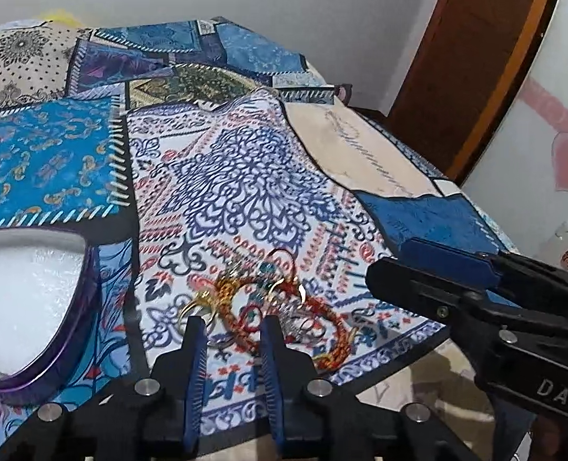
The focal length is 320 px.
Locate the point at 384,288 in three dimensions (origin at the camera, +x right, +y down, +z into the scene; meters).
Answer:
(0.048, 0.026, 0.144)

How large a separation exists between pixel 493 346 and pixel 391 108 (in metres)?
2.419

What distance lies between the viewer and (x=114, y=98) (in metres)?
0.365

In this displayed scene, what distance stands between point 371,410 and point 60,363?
13.3cm

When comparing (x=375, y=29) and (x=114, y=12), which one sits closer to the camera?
(x=114, y=12)

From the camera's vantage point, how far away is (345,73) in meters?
1.865

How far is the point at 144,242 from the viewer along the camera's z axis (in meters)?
0.187

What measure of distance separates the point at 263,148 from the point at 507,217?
3.847ft

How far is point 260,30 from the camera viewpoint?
1.414m

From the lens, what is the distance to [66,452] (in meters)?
0.048

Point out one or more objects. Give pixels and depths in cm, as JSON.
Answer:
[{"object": "bed", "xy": [233, 180], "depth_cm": 20.5}]

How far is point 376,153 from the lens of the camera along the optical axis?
373 mm

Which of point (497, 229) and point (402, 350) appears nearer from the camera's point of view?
point (402, 350)

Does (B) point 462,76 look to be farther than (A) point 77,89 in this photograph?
Yes

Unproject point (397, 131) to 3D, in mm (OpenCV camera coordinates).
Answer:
(827, -703, 2136)

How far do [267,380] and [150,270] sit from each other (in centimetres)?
9.6

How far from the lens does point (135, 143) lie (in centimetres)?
26.5

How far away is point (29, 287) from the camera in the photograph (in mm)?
133
